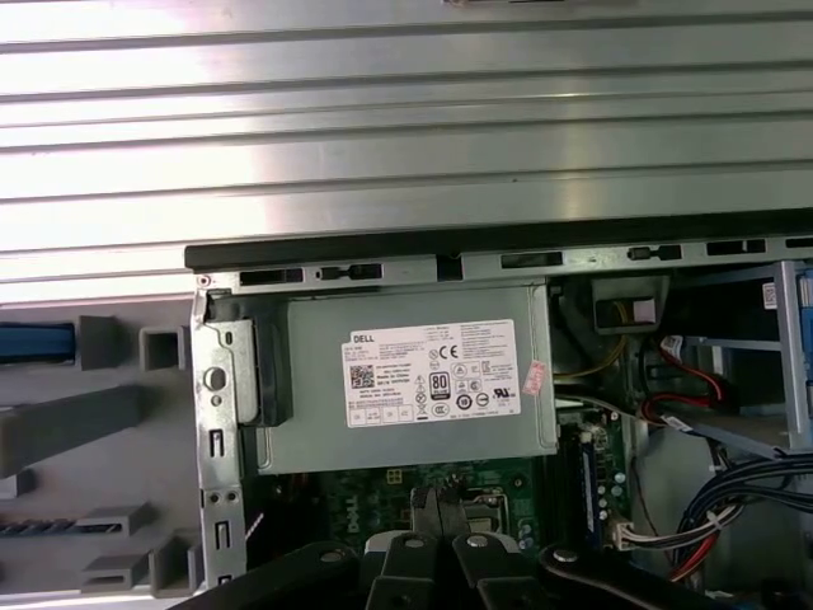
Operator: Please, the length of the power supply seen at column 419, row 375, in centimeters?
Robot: 11.4 cm
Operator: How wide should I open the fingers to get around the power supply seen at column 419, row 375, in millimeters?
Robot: 75 mm
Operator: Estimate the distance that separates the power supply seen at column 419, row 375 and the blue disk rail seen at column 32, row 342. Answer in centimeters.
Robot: 24.3 cm
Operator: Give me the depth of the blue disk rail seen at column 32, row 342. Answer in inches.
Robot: 11.7 in
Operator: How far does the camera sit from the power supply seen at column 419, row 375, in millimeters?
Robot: 223 mm
